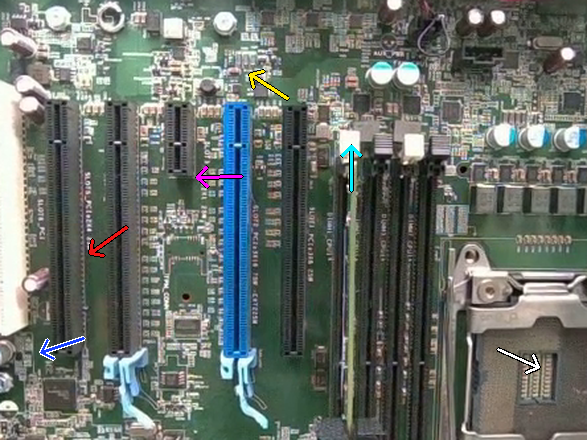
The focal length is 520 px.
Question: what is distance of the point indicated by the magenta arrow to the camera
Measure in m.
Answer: 0.194

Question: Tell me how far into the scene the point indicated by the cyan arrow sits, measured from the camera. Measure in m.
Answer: 0.179

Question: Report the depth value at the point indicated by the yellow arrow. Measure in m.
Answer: 0.192

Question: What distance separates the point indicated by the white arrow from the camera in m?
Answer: 0.195

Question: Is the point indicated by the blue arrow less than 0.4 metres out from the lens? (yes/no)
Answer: Yes

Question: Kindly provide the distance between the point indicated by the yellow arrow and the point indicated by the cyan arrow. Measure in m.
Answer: 0.047

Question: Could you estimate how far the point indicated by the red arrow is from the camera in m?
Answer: 0.195

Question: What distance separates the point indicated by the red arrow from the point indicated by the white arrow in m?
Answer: 0.176

